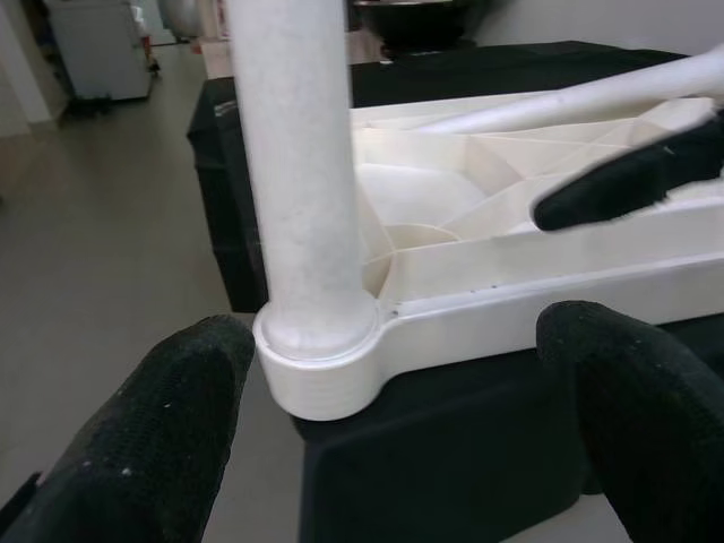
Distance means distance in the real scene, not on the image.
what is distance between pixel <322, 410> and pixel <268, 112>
It comes to 5.3 in.
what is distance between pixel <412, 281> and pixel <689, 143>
It comes to 5.1 in.
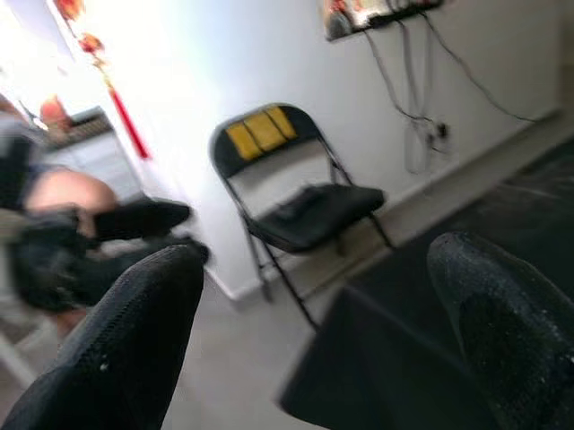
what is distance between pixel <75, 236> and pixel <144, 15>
It comes to 40.5 in.
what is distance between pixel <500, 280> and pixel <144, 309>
It comes to 2.8 in.
